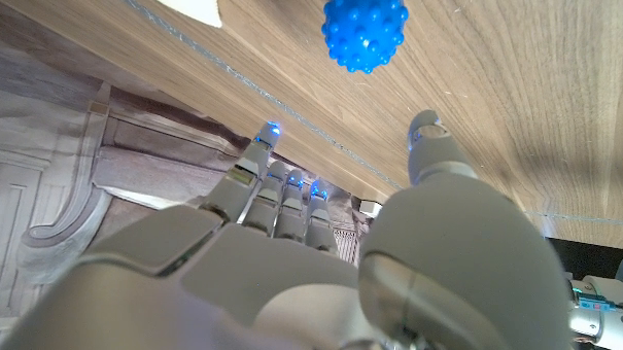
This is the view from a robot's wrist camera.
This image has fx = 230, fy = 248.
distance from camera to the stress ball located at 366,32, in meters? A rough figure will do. Approximately 0.15 m.
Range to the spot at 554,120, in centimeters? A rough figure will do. Somewhere near 24 cm.
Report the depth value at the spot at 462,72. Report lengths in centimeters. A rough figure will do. Roughly 22 cm from the viewpoint.
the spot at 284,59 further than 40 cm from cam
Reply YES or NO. NO.
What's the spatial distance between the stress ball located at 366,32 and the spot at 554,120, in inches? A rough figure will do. Close to 9 in.
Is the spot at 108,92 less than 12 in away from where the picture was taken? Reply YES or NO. NO.
